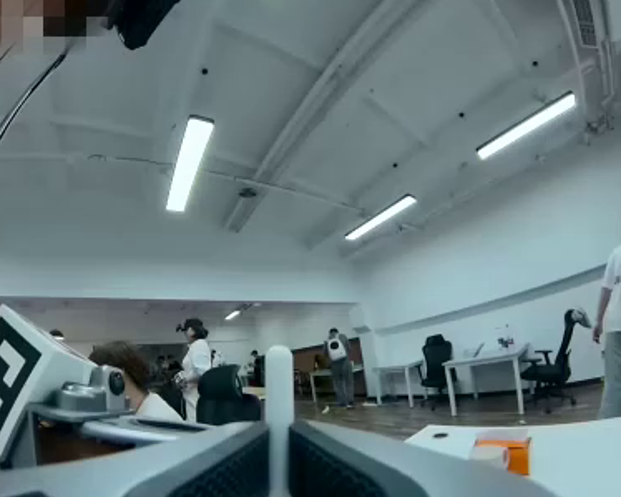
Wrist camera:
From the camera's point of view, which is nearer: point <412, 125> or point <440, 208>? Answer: Point <412, 125>.
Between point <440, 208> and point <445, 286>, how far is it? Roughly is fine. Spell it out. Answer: One hundred twenty-nine centimetres.
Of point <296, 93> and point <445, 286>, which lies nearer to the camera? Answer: Point <296, 93>.
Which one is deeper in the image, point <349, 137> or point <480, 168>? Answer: Point <480, 168>.
